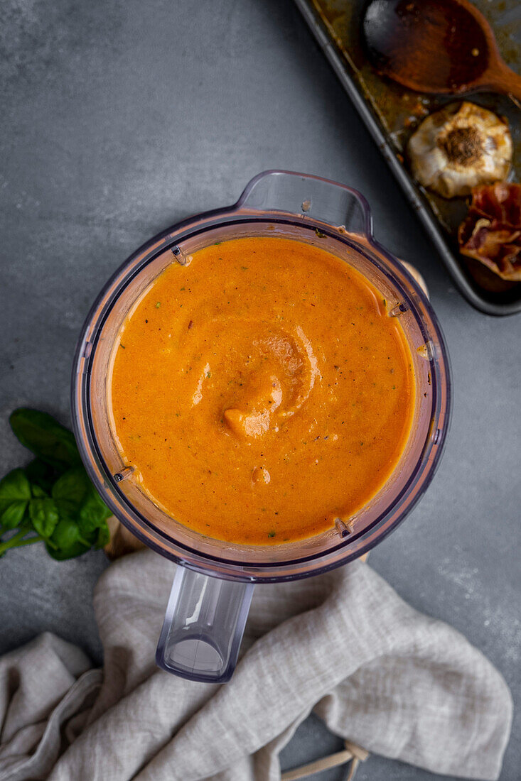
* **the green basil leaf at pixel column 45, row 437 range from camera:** 0.531 m
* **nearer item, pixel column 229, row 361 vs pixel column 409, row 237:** pixel column 229, row 361
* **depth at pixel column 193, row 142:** 0.554 m
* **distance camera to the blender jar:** 0.457 m
